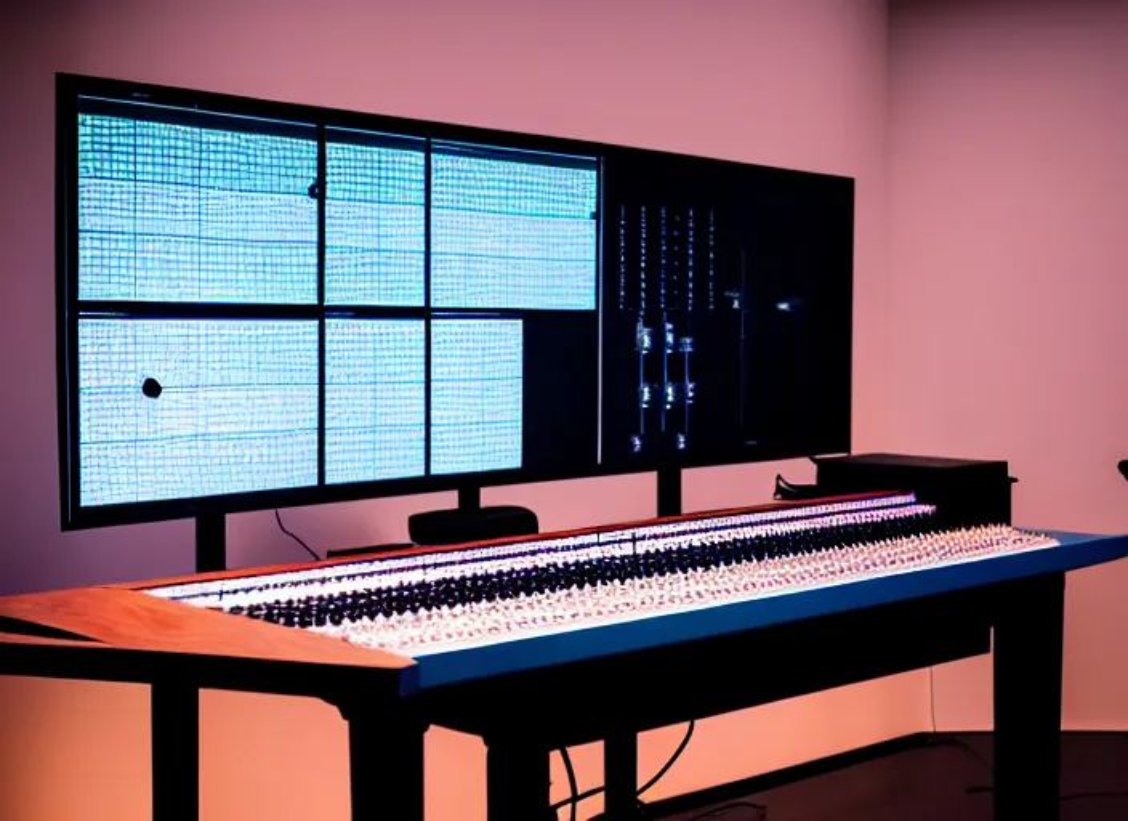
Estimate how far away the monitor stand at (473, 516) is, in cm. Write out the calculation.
Endpoints: (407, 530), (536, 514)
Actual size ≈ 19.4 cm
Size in pixels = √((536 - 407)² + (530 - 514)²) = 130 px
Focal length ≈ 1300 px
Depth = focal length × actual size / size in pixels = 1300 × 19.4 / 130 = 194.0 cm
